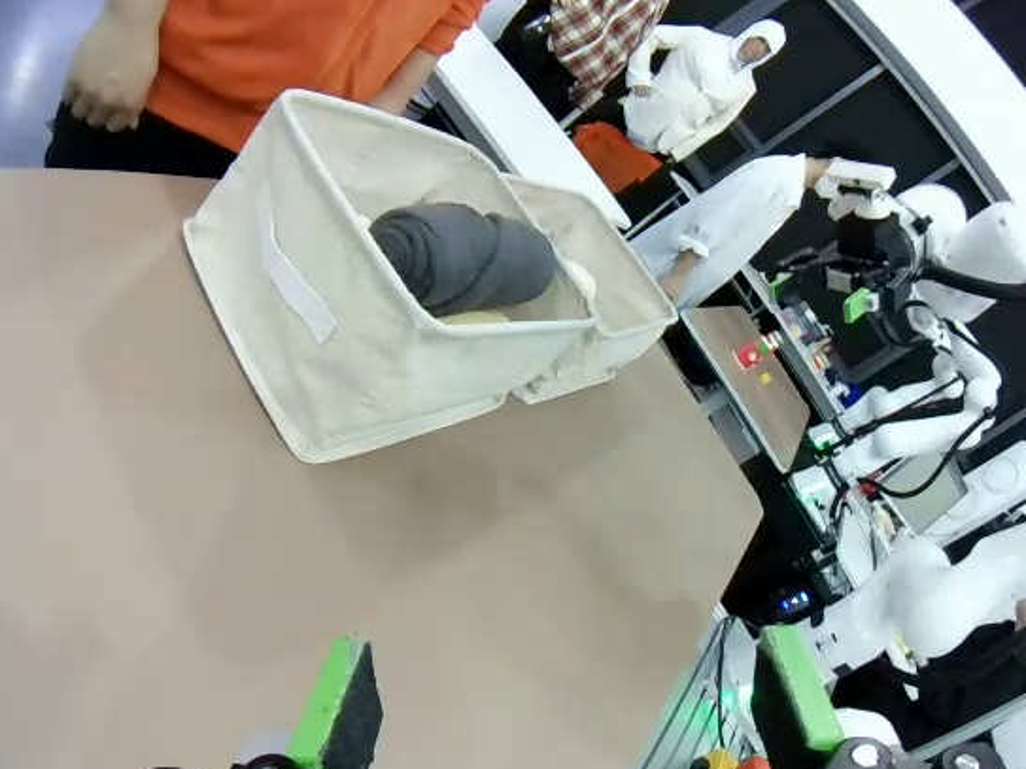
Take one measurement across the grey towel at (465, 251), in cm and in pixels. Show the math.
Real size ≈ 7.9 cm
Opposite edges: (459, 205), (473, 310)
Size in the image = √((473 − 459)² + (310 − 205)²) = 106 px
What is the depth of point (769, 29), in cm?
263.5
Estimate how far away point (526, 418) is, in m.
0.69
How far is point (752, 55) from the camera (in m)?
2.69
